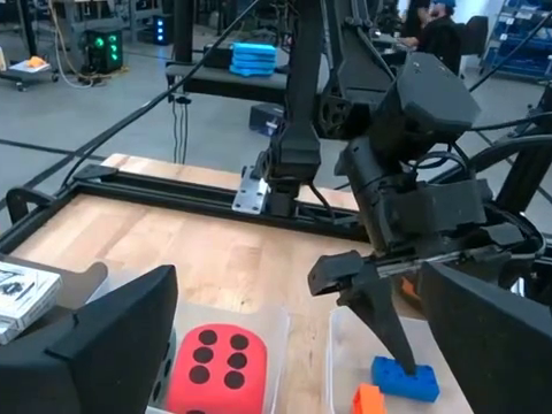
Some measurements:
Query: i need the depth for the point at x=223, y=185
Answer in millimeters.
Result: around 756 mm
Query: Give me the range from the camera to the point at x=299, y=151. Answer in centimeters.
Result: around 59.6 cm
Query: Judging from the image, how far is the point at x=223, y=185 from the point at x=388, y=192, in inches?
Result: around 18.9 in
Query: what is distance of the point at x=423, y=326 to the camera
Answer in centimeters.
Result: around 49.9 cm
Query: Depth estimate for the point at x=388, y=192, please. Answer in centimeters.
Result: around 32.2 cm
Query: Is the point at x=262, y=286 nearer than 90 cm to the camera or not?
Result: yes
